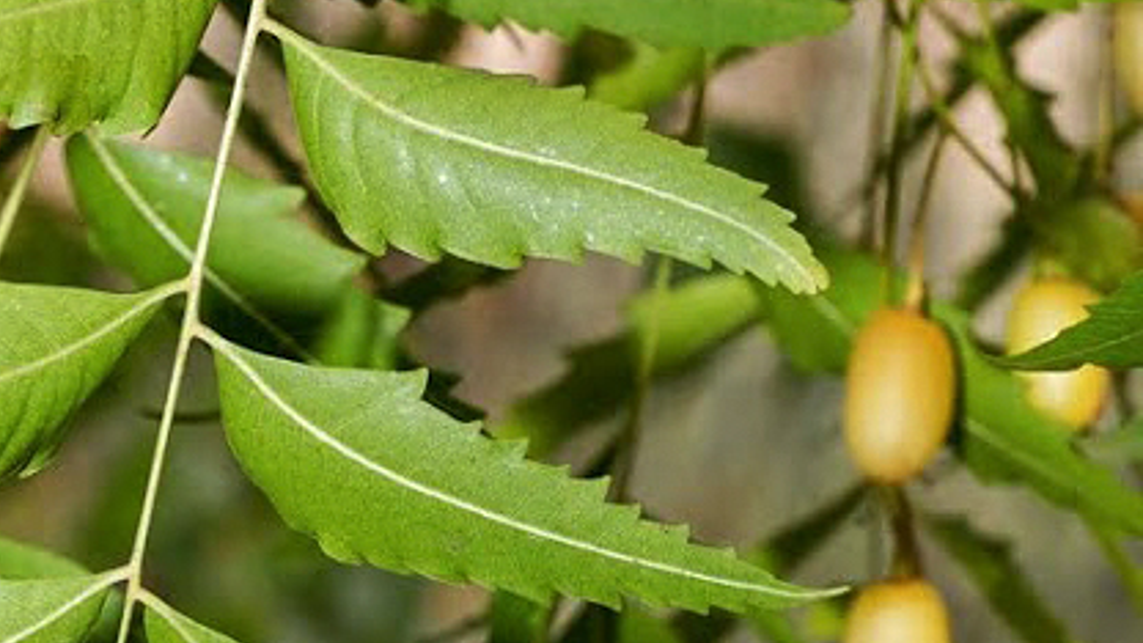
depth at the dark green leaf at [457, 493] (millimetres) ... 417
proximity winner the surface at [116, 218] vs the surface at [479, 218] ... surface at [479, 218]
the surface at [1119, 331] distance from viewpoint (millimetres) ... 414
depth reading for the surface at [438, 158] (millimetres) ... 427
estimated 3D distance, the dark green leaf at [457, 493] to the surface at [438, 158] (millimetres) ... 34
